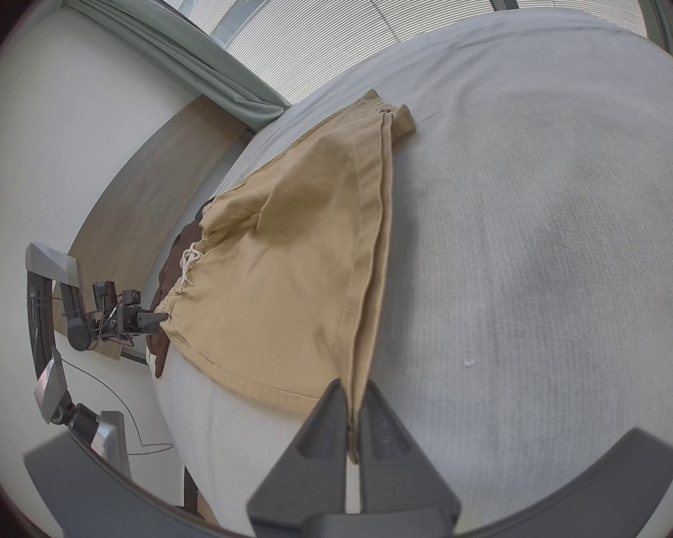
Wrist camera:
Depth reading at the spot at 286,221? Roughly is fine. 19 cm.
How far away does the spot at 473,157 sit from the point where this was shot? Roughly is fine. 12 cm.
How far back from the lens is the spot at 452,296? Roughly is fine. 9 cm.
